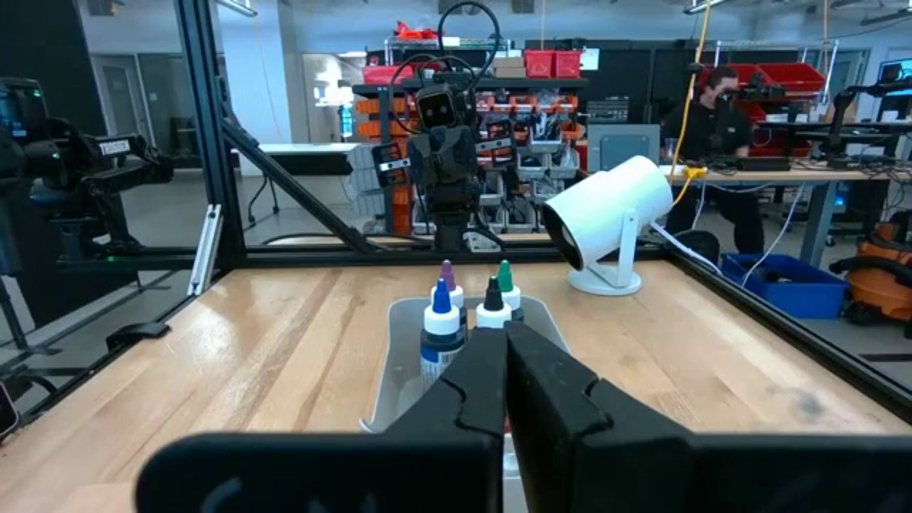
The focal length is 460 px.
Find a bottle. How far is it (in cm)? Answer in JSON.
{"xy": [442, 334], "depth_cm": 35.2}
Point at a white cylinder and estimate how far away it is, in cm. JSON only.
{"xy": [631, 187], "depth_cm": 59.8}
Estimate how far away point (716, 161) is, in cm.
248.7
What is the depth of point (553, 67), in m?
2.214
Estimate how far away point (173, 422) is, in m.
0.385
